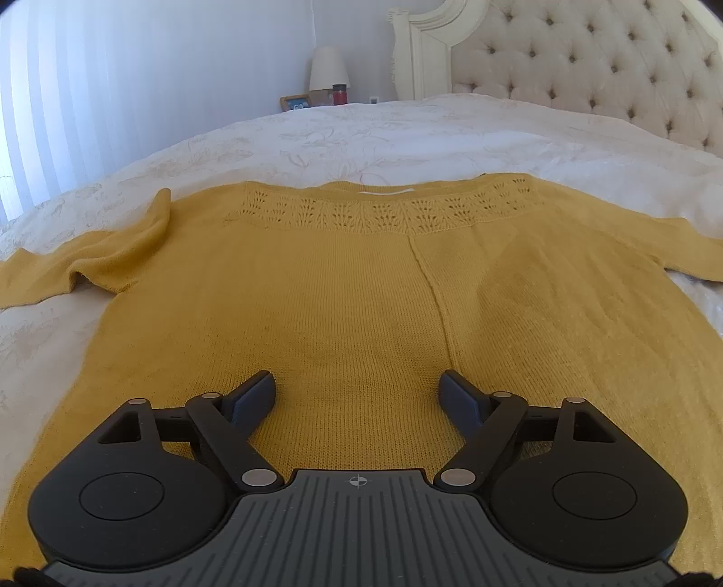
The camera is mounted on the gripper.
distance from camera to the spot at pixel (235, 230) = 10 in
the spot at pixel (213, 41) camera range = 41 in
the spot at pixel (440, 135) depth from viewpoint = 18 in
